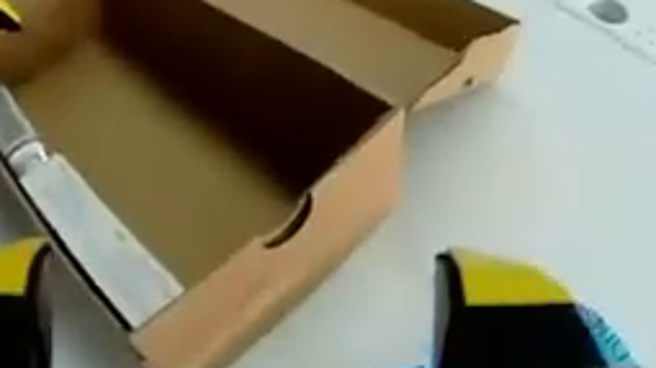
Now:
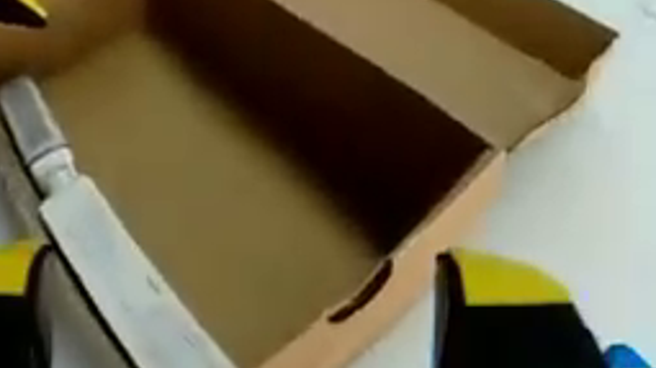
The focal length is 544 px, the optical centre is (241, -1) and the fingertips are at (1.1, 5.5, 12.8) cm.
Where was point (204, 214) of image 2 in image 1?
[157, 187]
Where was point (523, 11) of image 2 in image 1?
[430, 6]
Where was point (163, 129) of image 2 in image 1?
[120, 121]
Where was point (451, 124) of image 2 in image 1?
[362, 95]
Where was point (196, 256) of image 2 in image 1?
[155, 211]
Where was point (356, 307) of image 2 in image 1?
[287, 236]
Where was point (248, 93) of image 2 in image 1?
[193, 88]
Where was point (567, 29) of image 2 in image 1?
[467, 18]
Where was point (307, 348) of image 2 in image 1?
[246, 271]
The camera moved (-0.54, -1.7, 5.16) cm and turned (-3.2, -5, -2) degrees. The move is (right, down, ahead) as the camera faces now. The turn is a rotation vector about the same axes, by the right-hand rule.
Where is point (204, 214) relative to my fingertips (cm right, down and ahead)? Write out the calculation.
Same point in image 1: (157, 187)
Lens distortion: small
With the camera's turn undone = (157, 187) rotated by (3.2, 5, 2) degrees = (200, 150)
Disparity in y = 150 − 214 = -64 px
Pixels from centre = 150 − (-1) = 151 px
Depth = (focal length × move down − pixels from centre × move ahead) ÷ disparity = (544 × (-1.7) − 151 × 5.16) ÷ (-64) = (-924.8 − 779.16) ÷ (-64) = -1703.96 ÷ (-64) = 26.6 cm
Right of the camera ≈ -1.9 cm
Down from the camera ≈ 11.2 cm
From the fingertips = (right, down, depth) − fingertips = (-1.9, 11.2, 26.6) − (1.1, 5.5, 12.8) = (-3.0, 5.7, 13.8) cm
Between the fingers? no
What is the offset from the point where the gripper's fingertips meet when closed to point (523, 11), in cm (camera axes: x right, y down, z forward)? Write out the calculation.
Same point in image 1: (430, 6)
Lens distortion: too large to triangulate
Depth ≈ 31.5 cm
Right of the camera ≈ 18.0 cm
Down from the camera ≈ 0.8 cm
From the fingertips = (right, down, depth) − fingertips = (18.0, 0.8, 31.5) − (1.1, 5.5, 12.8) = (16.9, -4.7, 18.7) cm
Between the fingers? no
